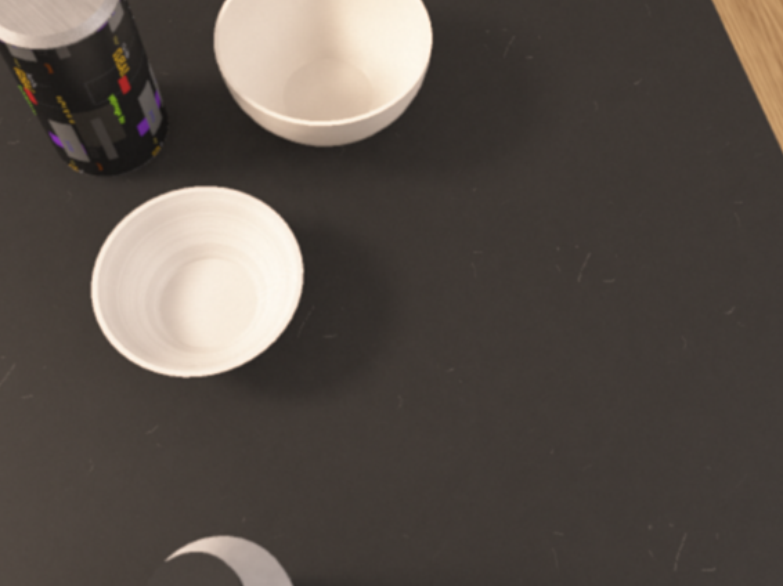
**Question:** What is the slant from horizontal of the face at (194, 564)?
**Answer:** 0 deg

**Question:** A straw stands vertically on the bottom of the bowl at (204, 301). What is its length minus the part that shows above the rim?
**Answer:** 3.2 cm

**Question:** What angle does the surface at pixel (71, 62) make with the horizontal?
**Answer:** 90 deg

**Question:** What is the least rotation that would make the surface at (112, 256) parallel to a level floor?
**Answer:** 57 deg

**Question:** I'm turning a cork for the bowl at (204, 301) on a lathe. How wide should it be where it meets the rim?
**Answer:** 9.8 cm

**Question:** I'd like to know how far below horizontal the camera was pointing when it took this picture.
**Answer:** 66 deg

